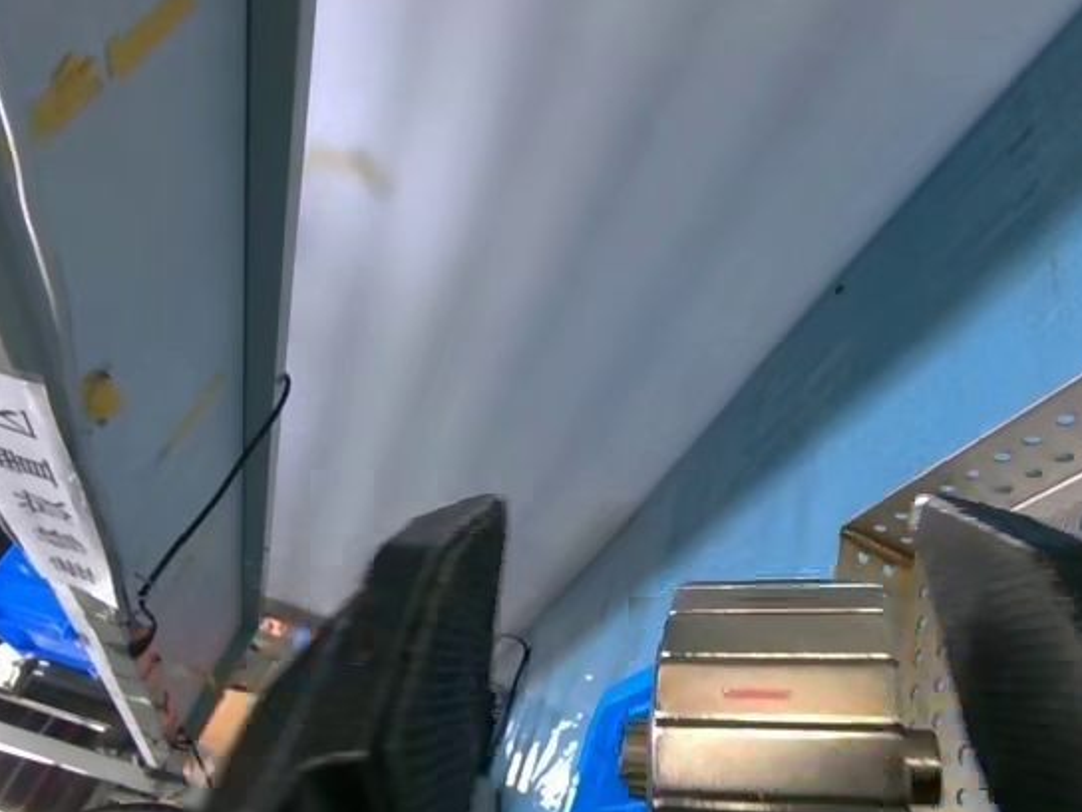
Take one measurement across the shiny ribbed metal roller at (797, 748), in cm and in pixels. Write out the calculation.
Actual size ≈ 3.7 cm
Endpoints: (621, 748), (935, 748)
Size in the image = 935 - 621 = 314 px
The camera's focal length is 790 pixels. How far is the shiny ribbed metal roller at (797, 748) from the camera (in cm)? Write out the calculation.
Distance from the camera = focal length * actual size / size in the image = 790 * 3.7 / 314 = 9.3 cm
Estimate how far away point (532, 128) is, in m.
0.577
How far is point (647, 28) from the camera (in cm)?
50.2
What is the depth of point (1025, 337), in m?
0.370
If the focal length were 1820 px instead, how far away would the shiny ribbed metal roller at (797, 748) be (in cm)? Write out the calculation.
Distance from the camera = focal length * actual size / size in the image = 1820 * 3.7 / 314 = 21.4 cm
